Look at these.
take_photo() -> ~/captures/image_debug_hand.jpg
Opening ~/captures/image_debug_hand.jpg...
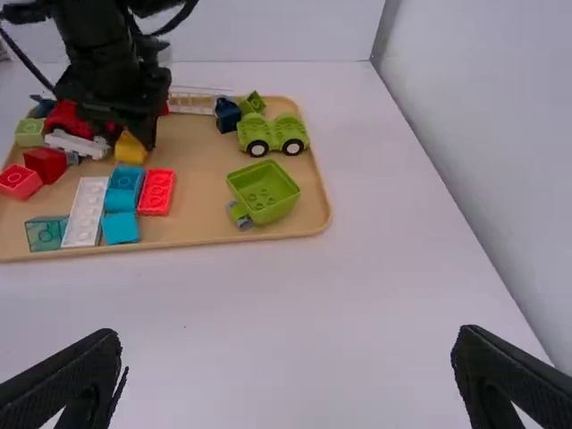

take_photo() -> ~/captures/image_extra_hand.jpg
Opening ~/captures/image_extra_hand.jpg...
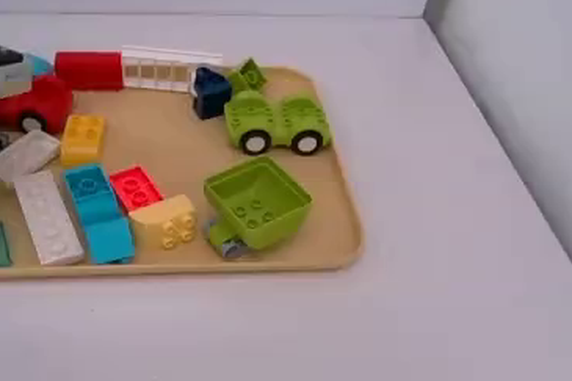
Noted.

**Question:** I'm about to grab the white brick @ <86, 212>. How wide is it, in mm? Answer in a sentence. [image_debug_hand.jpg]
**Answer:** To grasp the white brick @ <86, 212>, the gripper must open about 35 mm.

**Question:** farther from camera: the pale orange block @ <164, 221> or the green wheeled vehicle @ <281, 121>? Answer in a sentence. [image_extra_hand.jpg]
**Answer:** Of the pale orange block @ <164, 221> and the green wheeled vehicle @ <281, 121>, the more distant from the viewpoint is the green wheeled vehicle.

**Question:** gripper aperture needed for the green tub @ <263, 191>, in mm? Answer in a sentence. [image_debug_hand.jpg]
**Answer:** The green tub @ <263, 191> is approximately 80 mm in width.

